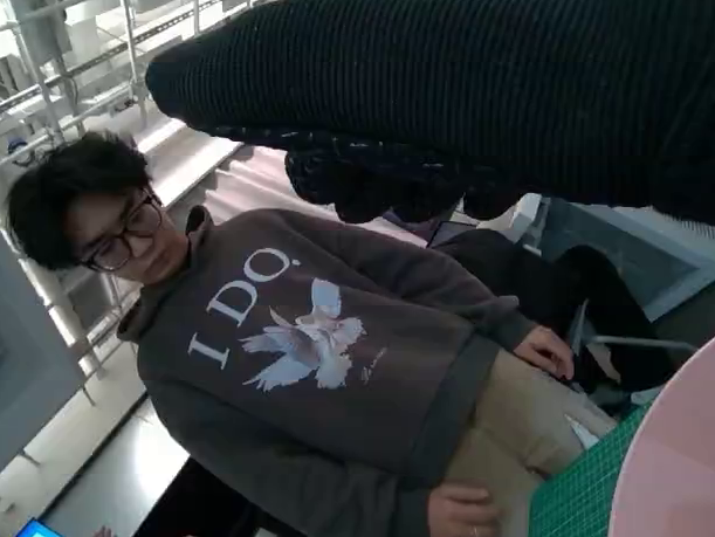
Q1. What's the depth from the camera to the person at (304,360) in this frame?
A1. It's about 642 millimetres away.

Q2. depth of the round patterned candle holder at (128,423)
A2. I don't see the round patterned candle holder anywhere in the frame.

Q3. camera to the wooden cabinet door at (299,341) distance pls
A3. There isn't a wooden cabinet door in this view.

